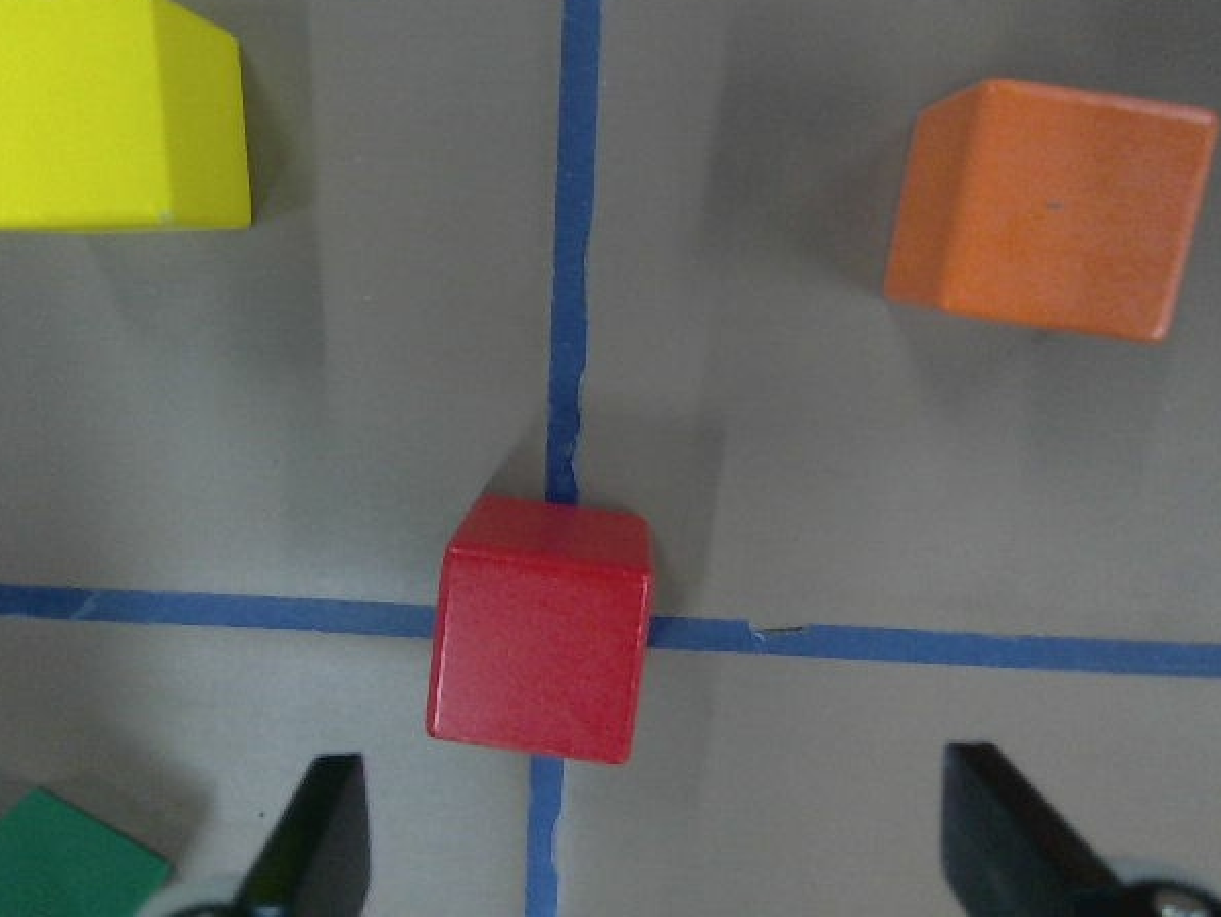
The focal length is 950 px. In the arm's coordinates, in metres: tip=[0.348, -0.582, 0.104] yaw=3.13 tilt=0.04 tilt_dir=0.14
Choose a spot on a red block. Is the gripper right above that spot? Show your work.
Red block: pixel (544, 601)
Where the gripper would land: (643, 653)
Offset right in the picture ≈ -0.022 m
Offset up in the picture ≈ 0.013 m
Picture right, in the arm's axes = (cos(yaw), sin(yaw)) = (cos(3.13), sin(3.13)) = (-1.000, 0.012)
Picture up, in the arm's axes = (-sin(yaw), cos(yaw)) = (-0.012, -1.000)
Move = offset right × picture right + offset up × picture up = -0.022 × (-1.000, 0.012) + 0.013 × (-0.012, -1.000) = (0.022, -0.013) m
New position = tip + move = (0.348, -0.582) + (0.022, -0.013) = (0.370, -0.595) m
Length of the move = √(0.022² + (-0.013)²) = 0.026 m
Lined up (within 0.02 m)? 0.026 ≥ 0.02, so no
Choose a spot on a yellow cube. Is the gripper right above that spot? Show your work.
Yellow cube: pixel (94, 101)
Where the gripper would land: (643, 653)
Offset right in the picture ≈ -0.115 m
Offset up in the picture ≈ 0.126 m
Picture right, in the arm's axes = (cos(yaw), sin(yaw)) = (cos(3.13), sin(3.13)) = (-1.000, 0.012)
Picture up, in the arm's axes = (-sin(yaw), cos(yaw)) = (-0.012, -1.000)
Move = offset right × picture right + offset up × picture up = -0.115 × (-1.000, 0.012) + 0.126 × (-0.012, -1.000) = (0.113, -0.127) m
New position = tip + move = (0.348, -0.582) + (0.113, -0.127) = (0.461, -0.709) m
Length of the move = √(0.113² + (-0.127)²) = 0.170 m
Lined up (within 0.02 m)? 0.170 ≥ 0.02, so no
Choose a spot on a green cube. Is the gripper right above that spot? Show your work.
Green cube: pixel (50, 860)
Where the gripper would land: (643, 653)
Offset right in the picture ≈ -0.168 m
Offset up in the picture ≈ -0.073 m
Picture right, in the arm's axes = (cos(yaw), sin(yaw)) = (cos(3.13), sin(3.13)) = (-1.000, 0.012)
Picture up, in the arm's axes = (-sin(yaw), cos(yaw)) = (-0.012, -1.000)
Move = offset right × picture right + offset up × picture up = -0.168 × (-1.000, 0.012) + (-0.073) × (-0.012, -1.000) = (0.169, 0.071) m
New position = tip + move = (0.348, -0.582) + (0.169, 0.071) = (0.517, -0.511) m
Length of the move = √(0.169² + 0.071²) = 0.183 m
Lined up (within 0.02 m)? 0.183 ≥ 0.02, so no
